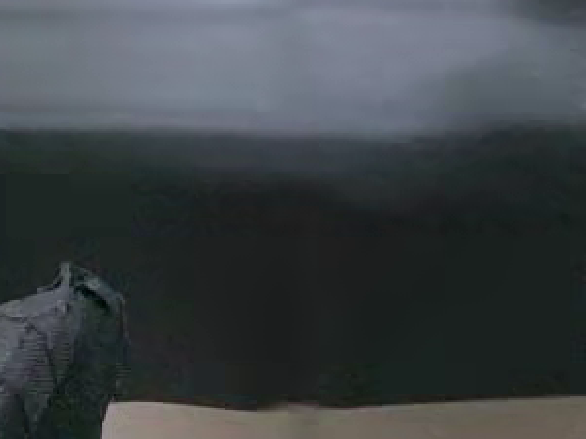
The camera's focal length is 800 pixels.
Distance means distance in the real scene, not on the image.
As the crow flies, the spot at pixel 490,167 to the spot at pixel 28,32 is 16.4 centimeters.
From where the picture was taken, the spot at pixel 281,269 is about 24.4 centimeters away.
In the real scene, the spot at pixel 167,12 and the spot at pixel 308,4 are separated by 5.3 centimeters, point to point.
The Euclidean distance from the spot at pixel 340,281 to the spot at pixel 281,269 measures 1.9 centimeters.
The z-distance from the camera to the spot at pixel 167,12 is 29.1 centimeters.
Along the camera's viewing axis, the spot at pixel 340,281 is 24.8 centimeters out.
